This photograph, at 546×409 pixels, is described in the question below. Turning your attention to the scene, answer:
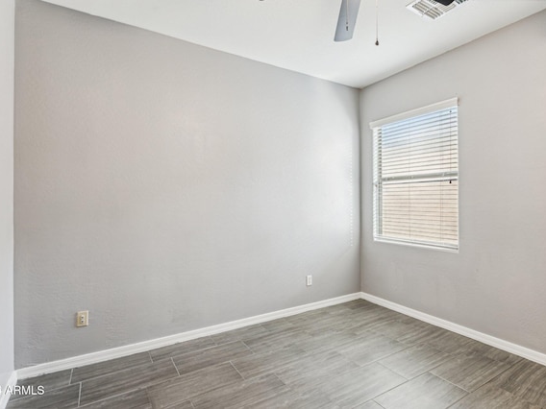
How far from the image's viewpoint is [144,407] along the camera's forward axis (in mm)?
1855

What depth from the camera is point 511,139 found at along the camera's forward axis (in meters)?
2.41

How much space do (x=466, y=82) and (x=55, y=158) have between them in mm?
3509

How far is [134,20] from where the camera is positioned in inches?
96.6

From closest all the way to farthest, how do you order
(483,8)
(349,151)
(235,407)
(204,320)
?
(235,407) < (483,8) < (204,320) < (349,151)

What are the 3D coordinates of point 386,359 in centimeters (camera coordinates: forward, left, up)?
(234, -90, -123)

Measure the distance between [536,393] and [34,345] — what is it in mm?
3444

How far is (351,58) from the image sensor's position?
3.02 m

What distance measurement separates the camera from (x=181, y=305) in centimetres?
273

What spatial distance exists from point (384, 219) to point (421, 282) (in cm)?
84

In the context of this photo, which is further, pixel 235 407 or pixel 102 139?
pixel 102 139

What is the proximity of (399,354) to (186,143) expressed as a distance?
101 inches

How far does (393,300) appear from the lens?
344cm

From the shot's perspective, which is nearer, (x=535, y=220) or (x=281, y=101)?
(x=535, y=220)

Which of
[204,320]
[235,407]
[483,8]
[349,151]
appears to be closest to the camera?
[235,407]

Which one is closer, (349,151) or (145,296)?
(145,296)

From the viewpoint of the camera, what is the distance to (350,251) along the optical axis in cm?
378

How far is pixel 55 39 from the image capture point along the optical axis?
2.27 meters

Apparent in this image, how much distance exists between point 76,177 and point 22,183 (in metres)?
0.32

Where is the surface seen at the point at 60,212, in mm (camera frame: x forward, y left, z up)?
(2291, 1581, -61)

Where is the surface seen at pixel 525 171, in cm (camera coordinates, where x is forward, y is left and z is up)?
(233, -202, 26)

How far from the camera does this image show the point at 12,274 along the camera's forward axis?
2112mm

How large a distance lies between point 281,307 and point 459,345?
1690 millimetres
